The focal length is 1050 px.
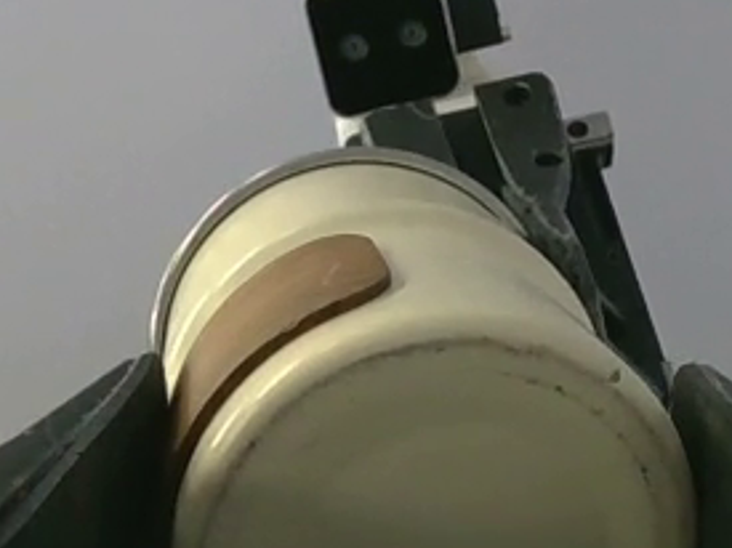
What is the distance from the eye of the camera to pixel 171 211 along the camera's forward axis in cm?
68.0

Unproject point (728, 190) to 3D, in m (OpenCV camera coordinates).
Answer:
(0.231, -0.054, 0.653)

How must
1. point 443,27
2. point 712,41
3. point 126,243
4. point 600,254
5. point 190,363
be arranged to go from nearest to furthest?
point 190,363, point 600,254, point 443,27, point 712,41, point 126,243

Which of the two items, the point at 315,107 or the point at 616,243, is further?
the point at 315,107

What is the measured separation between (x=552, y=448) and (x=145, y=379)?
2.13 inches

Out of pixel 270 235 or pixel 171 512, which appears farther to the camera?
pixel 270 235

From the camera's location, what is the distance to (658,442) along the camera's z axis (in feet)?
0.388

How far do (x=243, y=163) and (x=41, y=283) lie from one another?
0.168 metres

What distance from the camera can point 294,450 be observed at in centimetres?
11.4

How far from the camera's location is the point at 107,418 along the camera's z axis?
12.1 centimetres

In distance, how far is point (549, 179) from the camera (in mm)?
255

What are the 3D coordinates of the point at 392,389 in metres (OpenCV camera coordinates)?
(0.003, 0.012, 0.113)

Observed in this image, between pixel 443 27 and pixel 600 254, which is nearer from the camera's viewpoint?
pixel 600 254

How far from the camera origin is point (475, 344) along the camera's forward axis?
0.113 m

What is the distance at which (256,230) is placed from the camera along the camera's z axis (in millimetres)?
162

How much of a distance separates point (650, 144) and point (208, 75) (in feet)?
0.894

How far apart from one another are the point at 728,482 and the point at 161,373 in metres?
0.074

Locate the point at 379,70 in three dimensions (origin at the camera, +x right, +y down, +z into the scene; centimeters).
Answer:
(0.4, -6.1, 31.4)

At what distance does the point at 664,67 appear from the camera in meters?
0.612

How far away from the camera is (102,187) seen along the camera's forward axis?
67.3 centimetres

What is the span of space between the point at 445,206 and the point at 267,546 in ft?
0.221

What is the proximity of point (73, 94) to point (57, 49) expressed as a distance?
0.095 feet

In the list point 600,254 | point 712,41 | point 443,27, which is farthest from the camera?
point 712,41
